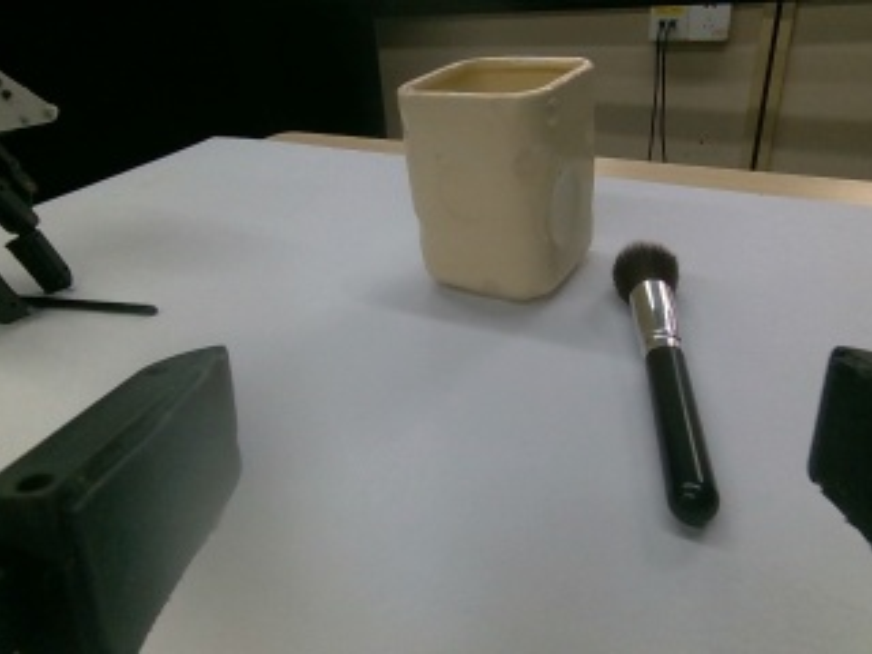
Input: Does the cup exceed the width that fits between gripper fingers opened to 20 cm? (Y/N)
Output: N
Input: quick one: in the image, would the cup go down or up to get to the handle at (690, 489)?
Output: down
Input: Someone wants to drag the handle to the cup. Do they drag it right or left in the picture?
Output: left
